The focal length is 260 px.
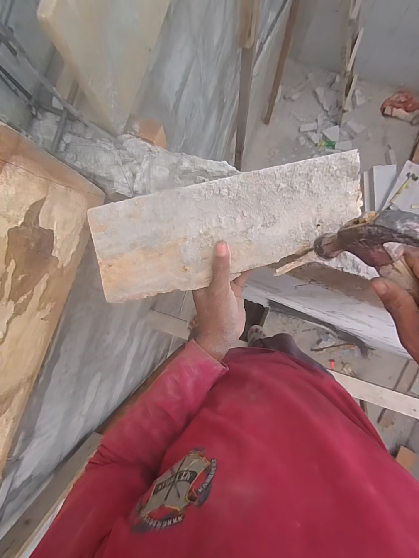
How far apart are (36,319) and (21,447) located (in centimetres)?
56.3

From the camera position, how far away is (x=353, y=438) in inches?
10.07

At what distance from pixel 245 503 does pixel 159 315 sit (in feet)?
4.641

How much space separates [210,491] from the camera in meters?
0.185

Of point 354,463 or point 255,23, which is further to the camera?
point 255,23

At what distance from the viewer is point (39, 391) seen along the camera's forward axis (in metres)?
0.639

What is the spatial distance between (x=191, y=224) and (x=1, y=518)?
0.981 metres

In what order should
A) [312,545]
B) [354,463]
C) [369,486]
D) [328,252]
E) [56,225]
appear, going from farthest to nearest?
[56,225], [328,252], [354,463], [369,486], [312,545]

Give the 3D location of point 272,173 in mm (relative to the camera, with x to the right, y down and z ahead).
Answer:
(77, -128, 328)

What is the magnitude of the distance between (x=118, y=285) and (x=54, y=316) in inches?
4.53

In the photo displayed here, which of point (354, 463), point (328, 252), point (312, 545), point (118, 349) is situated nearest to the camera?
point (312, 545)

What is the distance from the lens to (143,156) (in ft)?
1.239

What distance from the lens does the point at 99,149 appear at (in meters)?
0.387

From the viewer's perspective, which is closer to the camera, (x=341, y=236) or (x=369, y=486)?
(x=369, y=486)

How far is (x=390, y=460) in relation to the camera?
0.247 metres

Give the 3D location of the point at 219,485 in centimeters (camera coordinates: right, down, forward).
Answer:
(0.7, 16.1, 19.0)

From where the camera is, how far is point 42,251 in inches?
12.72

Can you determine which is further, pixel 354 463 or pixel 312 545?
pixel 354 463

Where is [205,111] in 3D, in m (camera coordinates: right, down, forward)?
(-0.023, -0.761, 1.227)

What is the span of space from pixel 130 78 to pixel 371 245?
40.1 cm

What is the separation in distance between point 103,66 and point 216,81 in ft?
3.656

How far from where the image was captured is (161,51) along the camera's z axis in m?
0.693

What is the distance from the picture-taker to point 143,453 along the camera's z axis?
0.303 m
